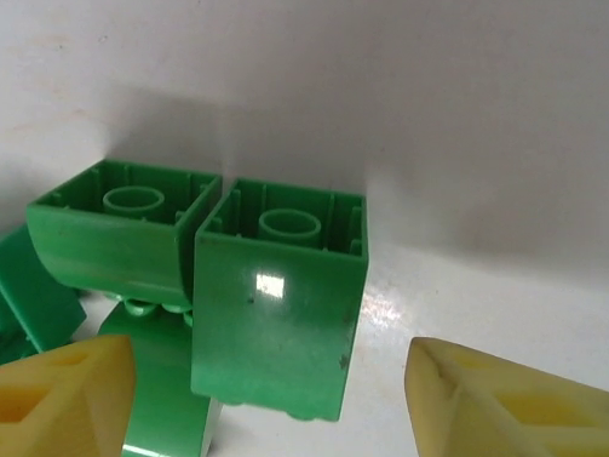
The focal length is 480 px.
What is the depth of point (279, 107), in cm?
10.7
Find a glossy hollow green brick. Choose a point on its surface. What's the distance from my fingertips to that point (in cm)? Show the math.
Where the fingertips would meet: at (271, 359), depth ≈ 9.4 cm
Glossy hollow green brick: at (281, 249), depth ≈ 8.5 cm
Ahead = object depth − fingertip depth = 8.5 − 9.4 = -0.9 cm
Right of the fingertips ≈ 0.2 cm
Down from the fingertips ≈ -2.3 cm
Straight-line distance = √(ahead² + right² + down²) = √((-0.9)² + 0.2² + (-2.3)²) = 2.5 cm
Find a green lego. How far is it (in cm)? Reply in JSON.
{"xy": [114, 230], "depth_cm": 9.1}
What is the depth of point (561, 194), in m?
0.103
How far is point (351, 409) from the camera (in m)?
0.133
